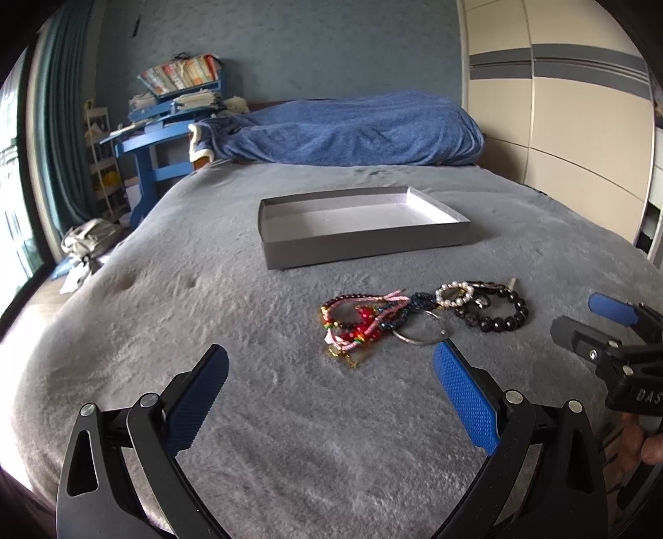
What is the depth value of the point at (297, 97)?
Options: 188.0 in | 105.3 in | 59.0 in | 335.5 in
59.0 in
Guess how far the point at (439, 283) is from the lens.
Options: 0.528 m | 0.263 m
0.263 m
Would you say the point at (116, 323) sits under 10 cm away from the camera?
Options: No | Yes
No
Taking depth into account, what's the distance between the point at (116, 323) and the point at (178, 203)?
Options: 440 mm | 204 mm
440 mm
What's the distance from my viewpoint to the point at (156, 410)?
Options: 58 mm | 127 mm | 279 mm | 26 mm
58 mm
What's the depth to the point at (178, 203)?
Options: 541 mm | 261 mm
541 mm
